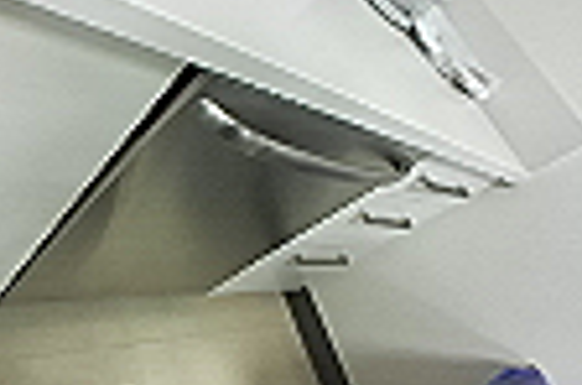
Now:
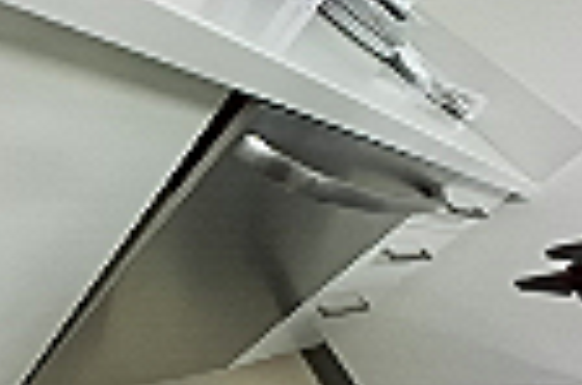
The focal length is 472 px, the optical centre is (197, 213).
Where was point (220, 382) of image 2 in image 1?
[200, 305]
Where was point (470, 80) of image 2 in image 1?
[490, 59]
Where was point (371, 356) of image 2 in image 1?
[344, 307]
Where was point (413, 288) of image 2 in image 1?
[394, 252]
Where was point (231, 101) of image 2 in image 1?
[188, 69]
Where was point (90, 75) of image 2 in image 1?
[66, 39]
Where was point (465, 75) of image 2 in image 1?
[487, 52]
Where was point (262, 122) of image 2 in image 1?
[216, 89]
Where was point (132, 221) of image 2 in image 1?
[108, 155]
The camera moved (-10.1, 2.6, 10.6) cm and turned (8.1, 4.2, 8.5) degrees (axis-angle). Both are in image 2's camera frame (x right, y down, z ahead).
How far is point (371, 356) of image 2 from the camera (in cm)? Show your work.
In image 1: (344, 307)
Lens distortion: small
Corrected for the turn = (344, 307) rotated by (-8.1, -4.2, -8.5) degrees = (329, 355)
Shift in x = 329 - 371 = -42 px
Pixels from centre = 329 - 197 = 132 px
Depth = (focal length * move right - pixels from centre * move ahead) / shift = (472 * (-10.1) - 132 * 10.6) / (-42) = (-4767.2 - 1399.2) / (-42) = -6166.4 / (-42) = 146.8 cm
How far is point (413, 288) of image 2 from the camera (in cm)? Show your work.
In image 1: (394, 252)
Lens distortion: small
Corrected for the turn = (394, 252) rotated by (-8.1, -4.2, -8.5) degrees = (366, 291)
Shift in x = 366 - 413 = -47 px
Pixels from centre = 366 - 197 = 169 px
Depth = (focal length * move right - pixels from centre * move ahead) / shift = (472 * (-10.1) - 169 * 10.6) / (-47) = (-4767.2 - 1791.4) / (-47) = -6558.6 / (-47) = 139.5 cm
